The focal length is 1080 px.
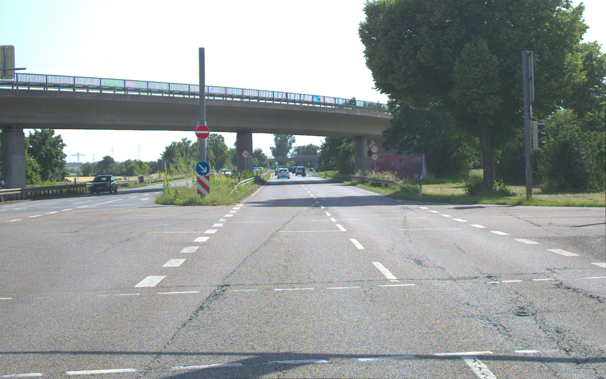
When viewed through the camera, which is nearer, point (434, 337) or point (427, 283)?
point (434, 337)

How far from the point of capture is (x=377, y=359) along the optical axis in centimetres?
870

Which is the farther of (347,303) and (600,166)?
(600,166)

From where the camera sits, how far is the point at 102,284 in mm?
14390

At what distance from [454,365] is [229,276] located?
7.23 meters

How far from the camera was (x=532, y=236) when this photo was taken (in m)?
23.8

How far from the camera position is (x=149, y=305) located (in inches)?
472

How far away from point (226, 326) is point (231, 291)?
307cm

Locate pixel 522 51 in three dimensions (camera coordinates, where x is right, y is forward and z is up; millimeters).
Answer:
(10764, 52656, 6485)

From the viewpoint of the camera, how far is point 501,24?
175 feet

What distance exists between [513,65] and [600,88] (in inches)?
175

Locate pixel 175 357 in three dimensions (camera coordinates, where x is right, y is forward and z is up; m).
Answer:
(-1.01, 8.70, -1.37)

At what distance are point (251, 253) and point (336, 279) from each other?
4.91 m

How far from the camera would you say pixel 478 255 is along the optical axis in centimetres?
1868

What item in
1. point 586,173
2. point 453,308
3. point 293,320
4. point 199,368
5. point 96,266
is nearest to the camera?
point 199,368

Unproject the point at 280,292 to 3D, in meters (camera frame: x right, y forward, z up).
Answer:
(-0.25, 13.23, -1.30)

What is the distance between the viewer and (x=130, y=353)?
29.5 ft

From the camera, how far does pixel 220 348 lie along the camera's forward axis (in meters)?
9.14

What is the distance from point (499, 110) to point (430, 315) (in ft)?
139

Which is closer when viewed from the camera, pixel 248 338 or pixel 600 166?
pixel 248 338

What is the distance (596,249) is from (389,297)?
8056 mm

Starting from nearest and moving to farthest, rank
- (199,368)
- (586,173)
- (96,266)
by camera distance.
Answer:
1. (199,368)
2. (96,266)
3. (586,173)

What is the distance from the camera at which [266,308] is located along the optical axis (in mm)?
11755
